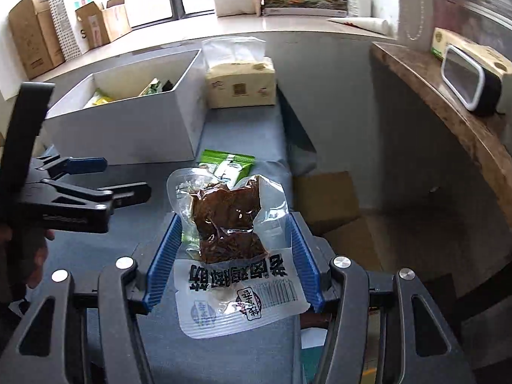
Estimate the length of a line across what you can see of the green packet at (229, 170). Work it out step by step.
True size: about 7.2 cm
Edges: (198, 166), (249, 173)
Size in pixels = sqrt((249 - 198)^2 + (173 - 166)^2) = 51 px
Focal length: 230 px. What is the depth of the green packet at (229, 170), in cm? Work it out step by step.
Distance from the camera = focal length * true size / size in pixels = 230 * 7.2 / 51 = 32.5 cm
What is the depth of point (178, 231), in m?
0.109
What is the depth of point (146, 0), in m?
0.894
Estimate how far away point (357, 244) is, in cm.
59.1
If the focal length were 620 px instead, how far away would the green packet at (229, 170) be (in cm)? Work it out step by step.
Distance from the camera = focal length * true size / size in pixels = 620 * 7.2 / 51 = 87.5 cm
